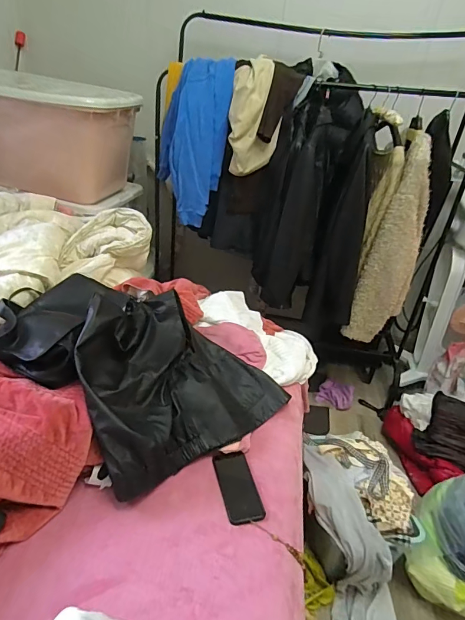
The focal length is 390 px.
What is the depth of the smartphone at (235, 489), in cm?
86.3
